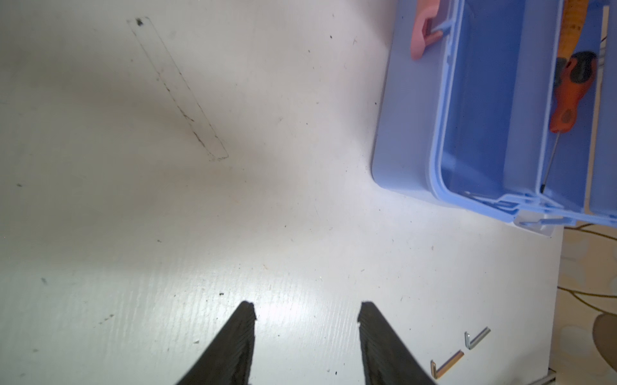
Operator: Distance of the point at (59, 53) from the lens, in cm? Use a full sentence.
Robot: The point at (59, 53) lies at roughly 11.4 centimetres from the camera.
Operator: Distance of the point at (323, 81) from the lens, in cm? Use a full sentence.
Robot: The point at (323, 81) lies at roughly 18.9 centimetres from the camera.
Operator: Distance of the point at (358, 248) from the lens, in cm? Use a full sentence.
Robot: The point at (358, 248) lies at roughly 21.4 centimetres from the camera.
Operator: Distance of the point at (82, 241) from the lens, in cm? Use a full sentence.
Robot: The point at (82, 241) lies at roughly 12.0 centimetres from the camera.
